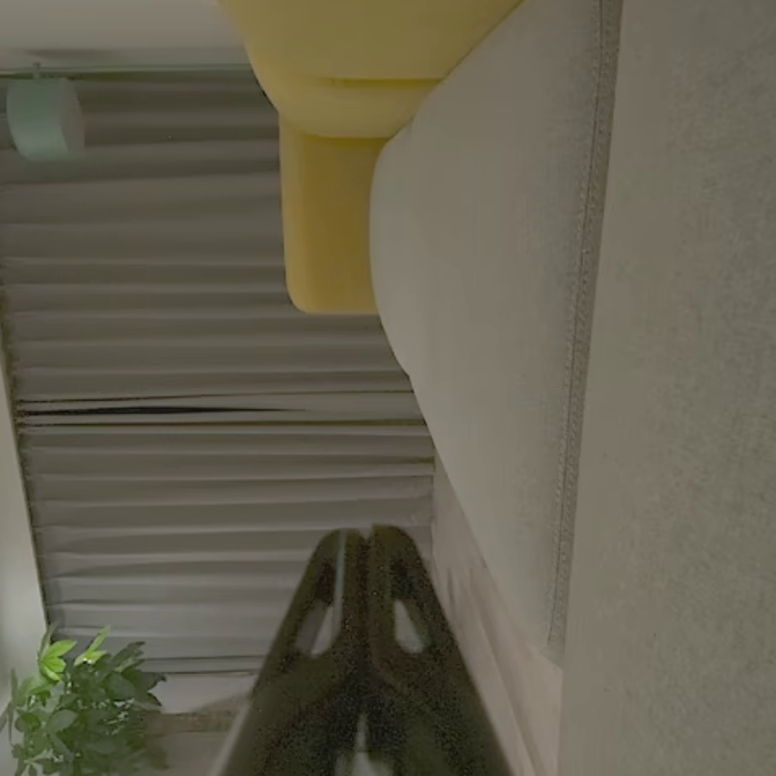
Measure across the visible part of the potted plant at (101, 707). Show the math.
True size ≈ 71.9 cm
Edges: (18, 774), (148, 671)
Size in pixels = √((148 - 18)² + (774 - 671)²) = 166 px
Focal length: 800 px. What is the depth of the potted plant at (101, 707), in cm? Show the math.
Distance from the camera = focal length · true size / size in pixels = 800 · 71.9 / 166 = 346.5 cm
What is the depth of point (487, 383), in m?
0.70
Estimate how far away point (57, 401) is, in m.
3.87
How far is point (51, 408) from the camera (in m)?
3.88
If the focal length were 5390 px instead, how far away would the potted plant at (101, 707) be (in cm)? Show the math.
Distance from the camera = focal length · true size / size in pixels = 5390 · 71.9 / 166 = 2334.6 cm
